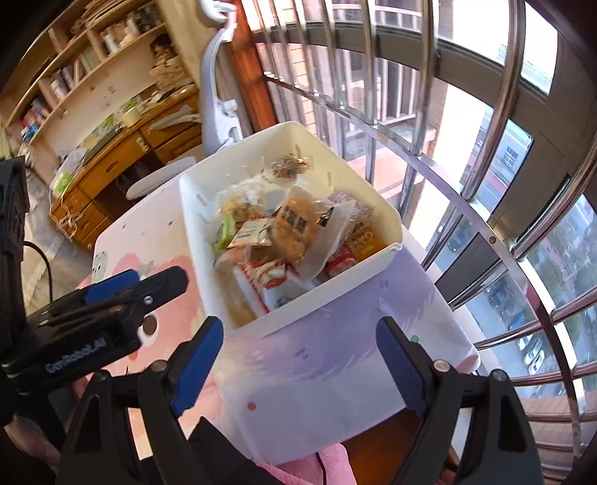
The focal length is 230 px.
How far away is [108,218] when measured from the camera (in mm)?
1029

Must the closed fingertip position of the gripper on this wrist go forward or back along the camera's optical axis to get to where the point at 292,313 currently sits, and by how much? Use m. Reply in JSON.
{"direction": "forward", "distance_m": 0.122}

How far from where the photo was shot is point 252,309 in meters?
0.245

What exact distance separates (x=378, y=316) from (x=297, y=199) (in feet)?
0.607

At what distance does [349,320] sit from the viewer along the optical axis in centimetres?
28.6

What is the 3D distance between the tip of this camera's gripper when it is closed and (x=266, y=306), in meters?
0.115

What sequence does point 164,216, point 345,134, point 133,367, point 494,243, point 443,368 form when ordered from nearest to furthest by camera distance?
point 443,368 < point 494,243 < point 133,367 < point 164,216 < point 345,134

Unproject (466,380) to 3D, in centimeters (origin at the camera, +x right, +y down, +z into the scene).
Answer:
(6.4, 4.7, 6.0)

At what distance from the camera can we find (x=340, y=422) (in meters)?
0.227

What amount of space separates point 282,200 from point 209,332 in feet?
1.100

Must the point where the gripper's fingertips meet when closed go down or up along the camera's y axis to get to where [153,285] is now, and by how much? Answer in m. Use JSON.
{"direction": "up", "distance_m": 0.020}

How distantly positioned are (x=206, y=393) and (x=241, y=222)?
272 mm

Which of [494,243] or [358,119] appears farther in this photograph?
[358,119]

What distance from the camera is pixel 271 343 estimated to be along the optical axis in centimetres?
29.1

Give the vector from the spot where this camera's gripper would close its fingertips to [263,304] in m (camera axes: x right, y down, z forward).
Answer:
(-0.039, 0.014, 0.112)

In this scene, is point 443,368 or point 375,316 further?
point 375,316

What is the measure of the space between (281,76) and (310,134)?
480mm

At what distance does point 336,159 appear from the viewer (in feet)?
1.031

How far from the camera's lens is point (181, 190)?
13.43 inches

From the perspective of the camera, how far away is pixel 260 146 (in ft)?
1.313

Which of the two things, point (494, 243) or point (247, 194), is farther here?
point (247, 194)

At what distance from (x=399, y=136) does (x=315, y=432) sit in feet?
1.596

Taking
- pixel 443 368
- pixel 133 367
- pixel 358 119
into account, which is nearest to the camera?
pixel 443 368

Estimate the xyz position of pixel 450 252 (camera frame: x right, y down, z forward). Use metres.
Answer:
(0.317, -0.010, 0.404)

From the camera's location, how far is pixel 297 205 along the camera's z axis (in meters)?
0.273

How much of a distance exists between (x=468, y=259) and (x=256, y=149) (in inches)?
17.93

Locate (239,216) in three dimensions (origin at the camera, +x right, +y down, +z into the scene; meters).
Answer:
(-0.096, -0.065, 0.354)
